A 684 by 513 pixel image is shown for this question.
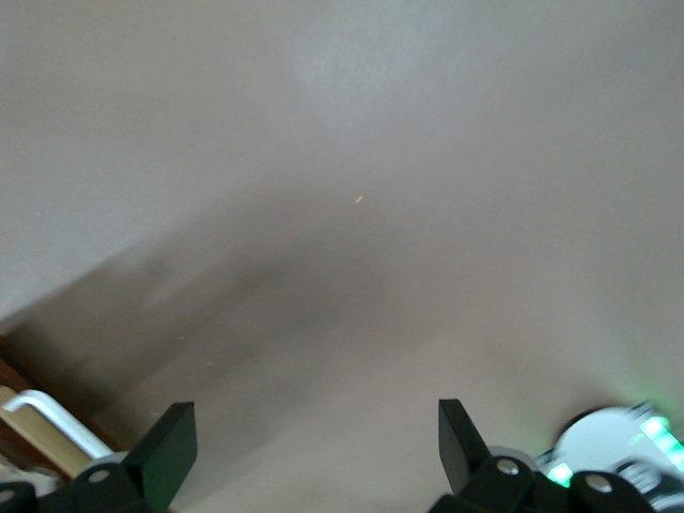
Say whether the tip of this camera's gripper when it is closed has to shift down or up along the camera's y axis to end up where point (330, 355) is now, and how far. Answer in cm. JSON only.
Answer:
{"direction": "down", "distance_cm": 7.9}

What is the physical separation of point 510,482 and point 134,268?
54.9cm

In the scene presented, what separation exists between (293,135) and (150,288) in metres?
0.280

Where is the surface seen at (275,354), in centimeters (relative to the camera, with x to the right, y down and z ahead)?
(-9.9, 13.7, 58.9)

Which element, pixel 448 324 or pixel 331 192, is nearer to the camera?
pixel 331 192

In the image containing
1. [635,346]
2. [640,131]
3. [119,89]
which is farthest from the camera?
[635,346]

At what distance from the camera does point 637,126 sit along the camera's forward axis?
1.668 ft

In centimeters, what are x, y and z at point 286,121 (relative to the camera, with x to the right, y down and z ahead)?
(-6.9, -16.4, 49.6)

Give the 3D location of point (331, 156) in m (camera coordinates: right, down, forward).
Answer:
(-0.016, -0.125, 0.510)

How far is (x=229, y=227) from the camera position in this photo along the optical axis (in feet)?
1.746

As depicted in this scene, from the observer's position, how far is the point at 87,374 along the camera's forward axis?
0.587 m

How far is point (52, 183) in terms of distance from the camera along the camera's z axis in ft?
1.667

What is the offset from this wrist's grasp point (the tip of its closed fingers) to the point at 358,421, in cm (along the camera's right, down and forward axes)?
(3.2, 18.9, 46.3)

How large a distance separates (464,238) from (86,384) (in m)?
0.573

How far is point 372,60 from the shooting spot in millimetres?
478

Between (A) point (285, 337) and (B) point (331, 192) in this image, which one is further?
(A) point (285, 337)

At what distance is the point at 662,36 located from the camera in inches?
18.88

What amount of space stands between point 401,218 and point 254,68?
0.825ft

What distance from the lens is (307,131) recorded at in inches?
19.70

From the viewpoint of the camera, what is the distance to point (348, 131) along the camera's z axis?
1.646ft

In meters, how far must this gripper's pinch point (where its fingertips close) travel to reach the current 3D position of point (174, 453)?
0.055

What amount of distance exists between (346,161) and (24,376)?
0.466 m

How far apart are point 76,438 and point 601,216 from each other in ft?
2.226

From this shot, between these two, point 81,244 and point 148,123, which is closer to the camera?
point 148,123

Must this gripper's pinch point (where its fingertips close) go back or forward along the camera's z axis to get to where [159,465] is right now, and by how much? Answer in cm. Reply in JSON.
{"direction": "back", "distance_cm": 4.3}

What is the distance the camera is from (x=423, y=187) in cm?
52.4

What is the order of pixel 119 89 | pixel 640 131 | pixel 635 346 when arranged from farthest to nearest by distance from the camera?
pixel 635 346 > pixel 640 131 > pixel 119 89
